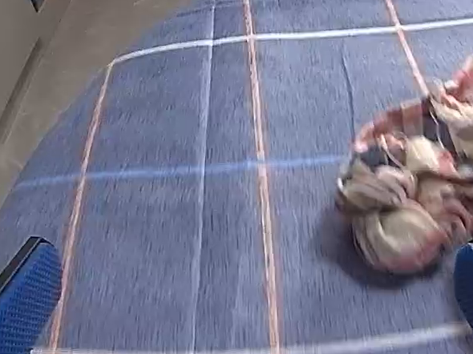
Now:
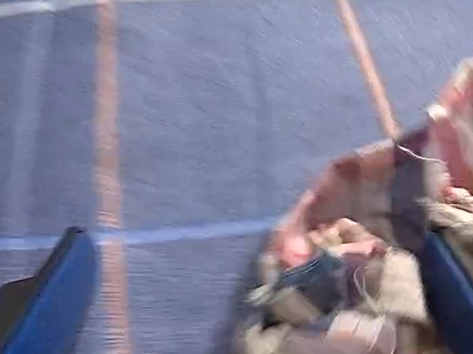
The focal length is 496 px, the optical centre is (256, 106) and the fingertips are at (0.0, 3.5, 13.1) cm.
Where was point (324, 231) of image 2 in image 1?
[377, 137]
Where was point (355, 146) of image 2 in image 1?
[400, 103]
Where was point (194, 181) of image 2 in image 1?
[310, 135]
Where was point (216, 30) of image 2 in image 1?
[321, 55]
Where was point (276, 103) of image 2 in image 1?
[359, 94]
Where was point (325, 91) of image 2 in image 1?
[390, 87]
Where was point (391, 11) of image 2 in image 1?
[434, 41]
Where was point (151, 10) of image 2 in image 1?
[279, 45]
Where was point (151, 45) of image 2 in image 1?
[280, 64]
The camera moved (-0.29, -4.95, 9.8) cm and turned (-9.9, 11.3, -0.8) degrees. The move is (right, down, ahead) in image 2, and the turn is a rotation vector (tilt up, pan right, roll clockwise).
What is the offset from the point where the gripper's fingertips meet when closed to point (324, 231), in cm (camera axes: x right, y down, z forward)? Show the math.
Match in image 1: (377, 137)
Lens distortion: small
Corrected for the turn = (377, 137) rotated by (9.9, -11.3, 0.8) degrees = (277, 52)
Disparity in y = 52 - 231 = -179 px
Pixels from centre = 52 - 106 = -54 px
Depth = (focal length · move down - pixels from centre · move ahead) / disparity = (496 · (-4.95) - (-54) · 9.8) / (-179) = (-2455.2 - (-529.2)) / (-179) = -1926 / (-179) = 10.8 cm
Right of the camera = (x - centre x) · depth / focal length = (324 - 256) · 10.8 / 496 = 1.5 cm
Down from the camera = (y - centre y) · depth / focal length = (231 - 106) · 10.8 / 496 = 2.7 cm
From the fingertips = (right, down, depth) - fingertips = (1.5, 2.7, 10.8) - (0.0, 3.5, 13.1) = (1.5, -0.8, -2.3) cm
Between the fingers? maybe
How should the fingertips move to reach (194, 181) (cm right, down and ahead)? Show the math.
Match in image 1: (310, 135)
Lens distortion: small
Corrected for the turn = (310, 135) rotated by (9.9, -11.3, 0.8) degrees = (212, 49)
Disparity in y = 49 - 181 = -132 px
Pixels from centre = 49 - 106 = -57 px
Depth = (focal length · move down - pixels from centre · move ahead) / disparity = (496 · (-4.95) - (-57) · 9.8) / (-132) = (-2455.2 - (-558.6)) / (-132) = -1896.6 / (-132) = 14.4 cm
Right of the camera = (x - centre x) · depth / focal length = (194 - 256) · 14.4 / 496 = -1.8 cm
Down from the camera = (y - centre y) · depth / focal length = (181 - 106) · 14.4 / 496 = 2.2 cm
From the fingertips = (right, down, depth) - fingertips = (-1.8, 2.2, 14.4) - (0.0, 3.5, 13.1) = (-1.8, -1.3, 1.3) cm
Between the fingers? no
